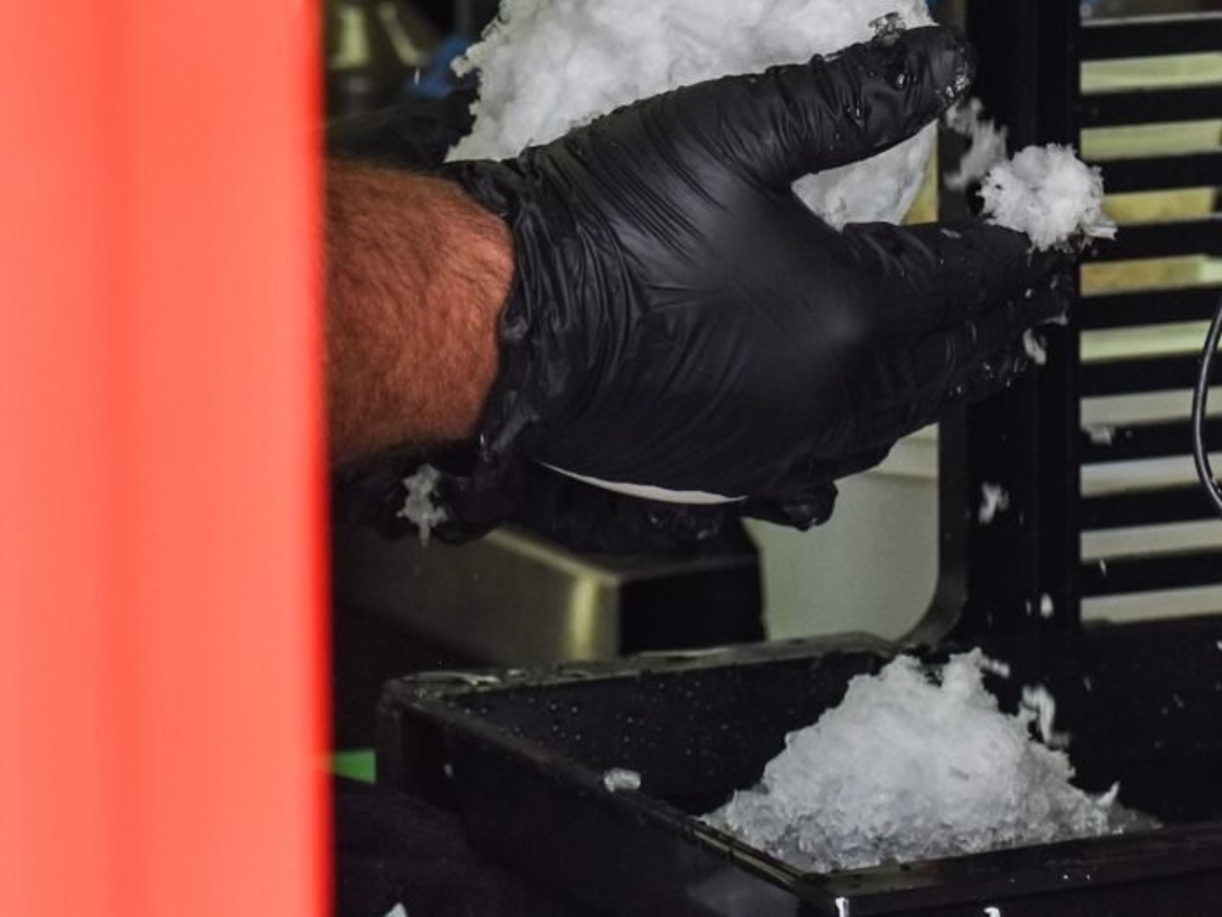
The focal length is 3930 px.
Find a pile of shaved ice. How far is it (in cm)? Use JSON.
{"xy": [692, 9], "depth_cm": 129.6}
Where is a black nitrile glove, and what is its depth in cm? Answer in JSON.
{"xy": [744, 292], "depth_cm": 122.4}
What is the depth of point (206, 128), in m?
0.873
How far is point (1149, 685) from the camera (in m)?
1.437
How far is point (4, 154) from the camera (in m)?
0.859
